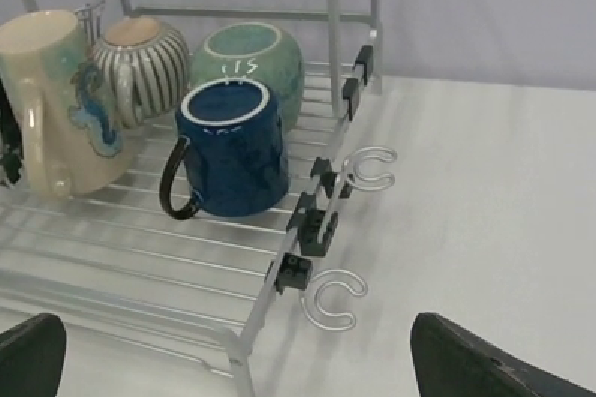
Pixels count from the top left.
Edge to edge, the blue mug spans 4 inches.
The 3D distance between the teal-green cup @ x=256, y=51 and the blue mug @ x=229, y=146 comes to 5 inches.
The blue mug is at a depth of 18 inches.
